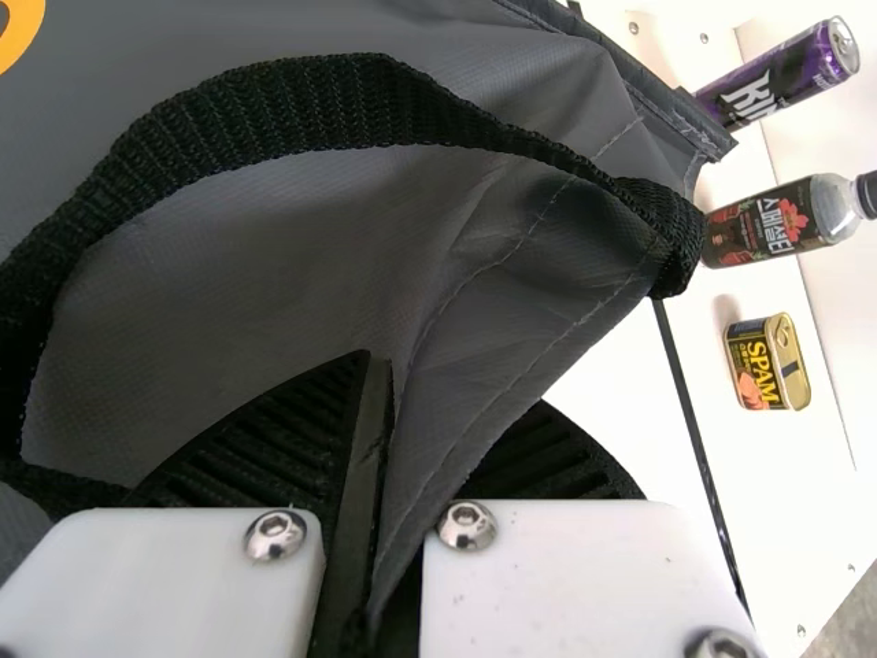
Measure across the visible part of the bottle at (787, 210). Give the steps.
Physical span ≈ 6.2 cm
Opposite edges: (781, 186), (798, 252)
Span in the image = sqrt((798 - 781)^2 + (252 - 186)^2) = 68 px
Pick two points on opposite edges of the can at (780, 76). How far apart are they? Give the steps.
Physical span ≈ 5.3 cm
Opposite edges: (767, 53), (795, 103)
Span in the image = sqrt((795 - 767)^2 + (103 - 53)^2) = 57 px
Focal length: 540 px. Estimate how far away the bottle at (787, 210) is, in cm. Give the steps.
Distance = focal length * physical span / span in the image = 540 * 6.2 / 68 = 49.2 cm
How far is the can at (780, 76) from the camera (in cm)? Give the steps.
Distance = focal length * physical span / span in the image = 540 * 5.3 / 57 = 50.2 cm
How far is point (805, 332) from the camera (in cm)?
65.1
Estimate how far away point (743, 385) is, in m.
0.548
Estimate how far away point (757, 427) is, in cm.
56.6
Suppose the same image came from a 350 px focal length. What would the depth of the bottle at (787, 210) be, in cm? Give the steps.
Distance = focal length * physical span / span in the image = 350 * 6.2 / 68 = 31.9 cm
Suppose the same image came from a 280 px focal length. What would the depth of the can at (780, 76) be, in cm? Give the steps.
Distance = focal length * physical span / span in the image = 280 * 5.3 / 57 = 26.0 cm
